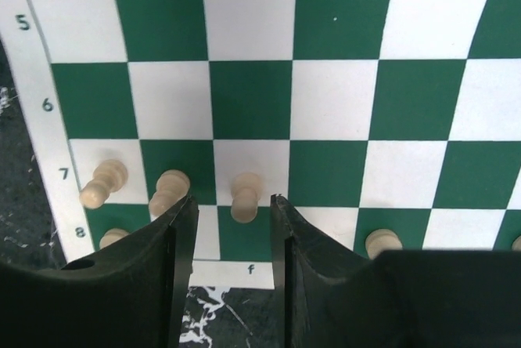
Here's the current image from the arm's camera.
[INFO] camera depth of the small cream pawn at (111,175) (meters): 0.17
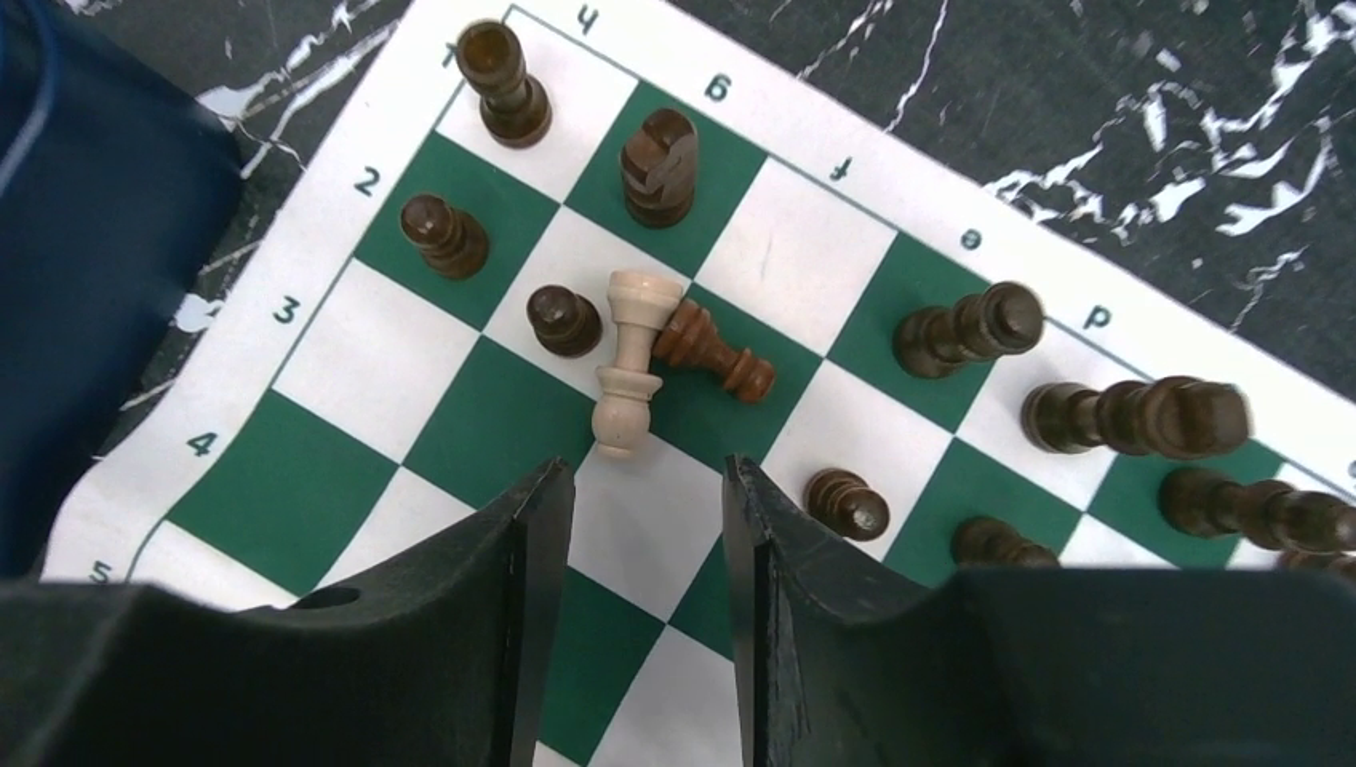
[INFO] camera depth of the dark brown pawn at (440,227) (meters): 0.14
